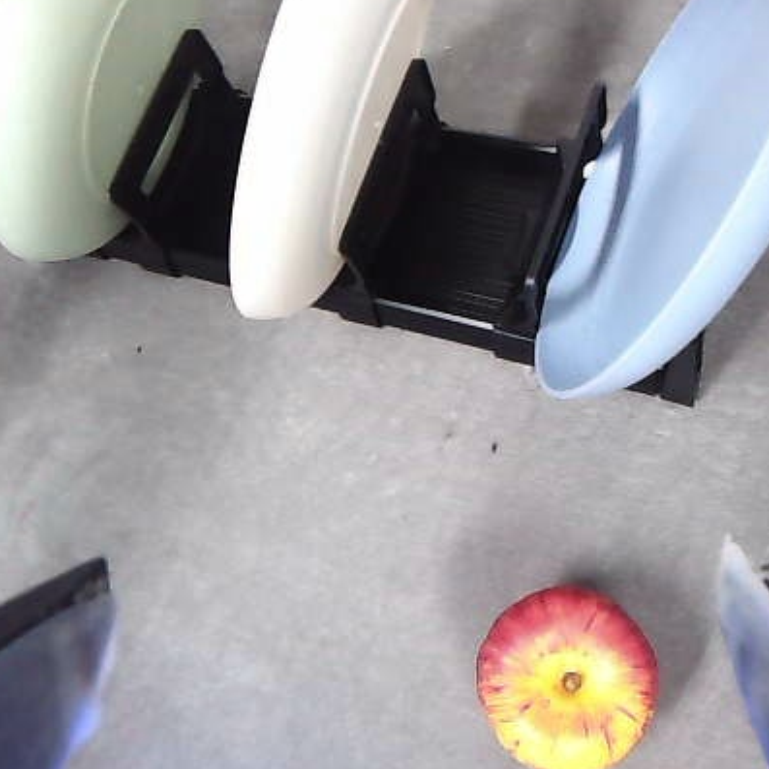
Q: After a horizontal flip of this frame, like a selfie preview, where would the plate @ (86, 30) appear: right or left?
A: Right.
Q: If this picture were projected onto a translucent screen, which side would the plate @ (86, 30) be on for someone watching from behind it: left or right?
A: Right.
